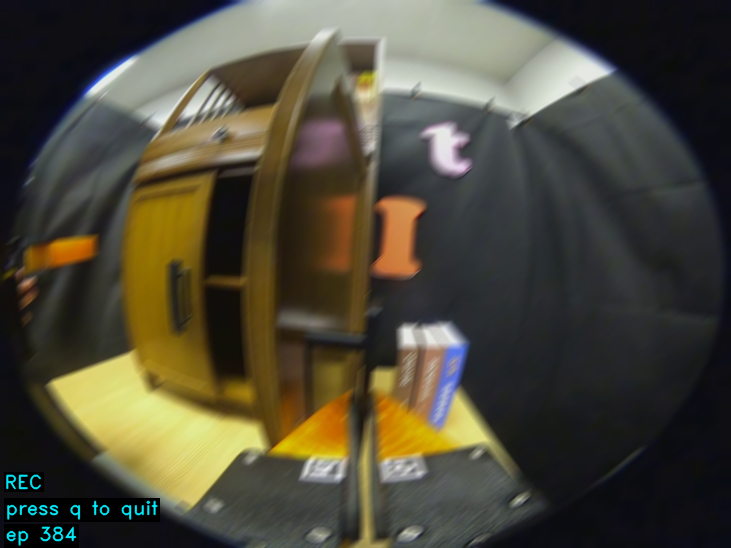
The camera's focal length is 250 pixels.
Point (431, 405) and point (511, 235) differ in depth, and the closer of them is point (431, 405).
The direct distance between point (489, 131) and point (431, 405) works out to 120.2 cm.
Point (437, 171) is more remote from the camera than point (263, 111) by 48.5 cm.
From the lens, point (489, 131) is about 82.2 cm away.
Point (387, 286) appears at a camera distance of 84.4 cm.
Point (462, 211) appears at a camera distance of 83.2 cm.
